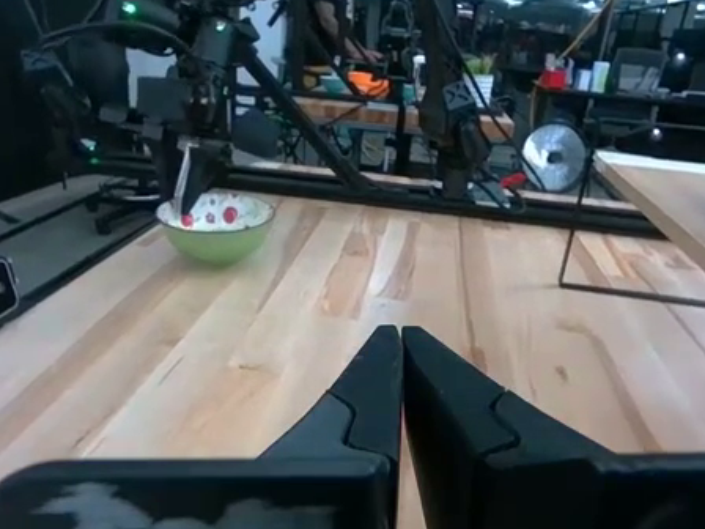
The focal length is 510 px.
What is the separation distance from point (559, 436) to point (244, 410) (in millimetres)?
309

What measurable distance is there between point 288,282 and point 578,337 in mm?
281

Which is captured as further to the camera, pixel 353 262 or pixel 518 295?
pixel 353 262

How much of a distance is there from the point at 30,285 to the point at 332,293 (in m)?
0.279

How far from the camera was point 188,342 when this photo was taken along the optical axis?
0.411m

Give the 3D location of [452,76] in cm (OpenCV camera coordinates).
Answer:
(13.3, -24.9, 67.6)

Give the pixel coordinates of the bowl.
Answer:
(216, 224)

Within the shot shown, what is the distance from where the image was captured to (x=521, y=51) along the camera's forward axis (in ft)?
11.064

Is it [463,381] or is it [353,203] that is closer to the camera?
[463,381]

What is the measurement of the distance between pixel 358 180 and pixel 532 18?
317.4 cm

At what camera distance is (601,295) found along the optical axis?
54.3 centimetres

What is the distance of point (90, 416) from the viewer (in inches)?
12.94

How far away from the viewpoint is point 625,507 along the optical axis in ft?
0.111

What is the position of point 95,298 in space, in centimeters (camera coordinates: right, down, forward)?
(-23.1, 3.1, 46.3)

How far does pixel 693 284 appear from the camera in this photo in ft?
1.917

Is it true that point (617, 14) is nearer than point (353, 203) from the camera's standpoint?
No

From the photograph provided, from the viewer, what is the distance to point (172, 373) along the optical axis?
1.222ft

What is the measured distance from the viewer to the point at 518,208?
74.2 cm
